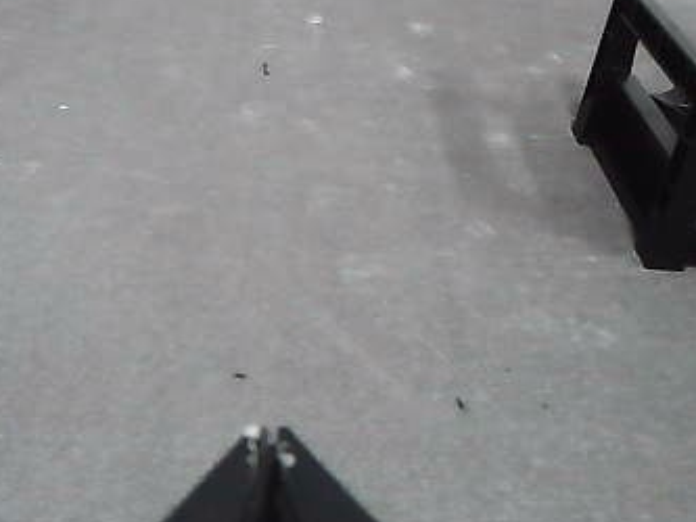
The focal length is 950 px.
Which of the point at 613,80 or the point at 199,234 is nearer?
the point at 199,234

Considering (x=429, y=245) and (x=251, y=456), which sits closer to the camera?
(x=251, y=456)

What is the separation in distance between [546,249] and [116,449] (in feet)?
0.665

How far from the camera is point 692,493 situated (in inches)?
11.71

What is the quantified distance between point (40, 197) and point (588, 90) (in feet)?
0.881

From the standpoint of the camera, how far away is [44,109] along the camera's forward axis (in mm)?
439

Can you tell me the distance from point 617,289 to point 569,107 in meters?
0.164

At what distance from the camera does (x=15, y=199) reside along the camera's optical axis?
0.375m

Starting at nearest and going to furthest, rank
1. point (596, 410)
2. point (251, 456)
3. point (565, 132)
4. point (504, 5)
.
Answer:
point (251, 456)
point (596, 410)
point (565, 132)
point (504, 5)

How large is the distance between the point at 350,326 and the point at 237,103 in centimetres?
17.6

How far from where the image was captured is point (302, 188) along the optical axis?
1.354 ft

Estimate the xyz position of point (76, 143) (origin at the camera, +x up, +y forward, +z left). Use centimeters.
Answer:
(5.3, 41.7, 12.2)

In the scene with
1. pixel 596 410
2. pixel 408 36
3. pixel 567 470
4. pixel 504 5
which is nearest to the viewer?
pixel 567 470

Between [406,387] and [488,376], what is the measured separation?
30 millimetres

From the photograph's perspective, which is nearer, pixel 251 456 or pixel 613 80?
pixel 251 456

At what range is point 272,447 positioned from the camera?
0.393 feet

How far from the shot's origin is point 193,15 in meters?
0.557

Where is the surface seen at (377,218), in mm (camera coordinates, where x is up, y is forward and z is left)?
(18, 400, -12)

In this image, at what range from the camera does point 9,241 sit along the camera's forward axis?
13.84 inches

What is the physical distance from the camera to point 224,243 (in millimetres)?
370

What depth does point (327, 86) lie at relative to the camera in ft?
1.643

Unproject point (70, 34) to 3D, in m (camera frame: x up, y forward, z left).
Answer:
(0.125, 0.512, 0.153)

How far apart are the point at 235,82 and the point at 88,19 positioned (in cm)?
10.9
